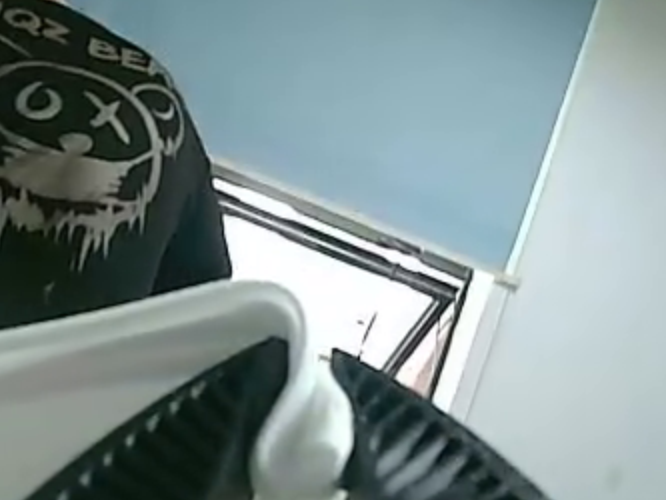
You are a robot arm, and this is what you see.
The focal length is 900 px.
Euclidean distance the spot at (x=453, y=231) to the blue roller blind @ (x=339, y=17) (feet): 1.8
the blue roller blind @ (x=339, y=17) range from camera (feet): 6.5
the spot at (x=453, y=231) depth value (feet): 6.6
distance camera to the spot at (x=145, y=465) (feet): 0.3
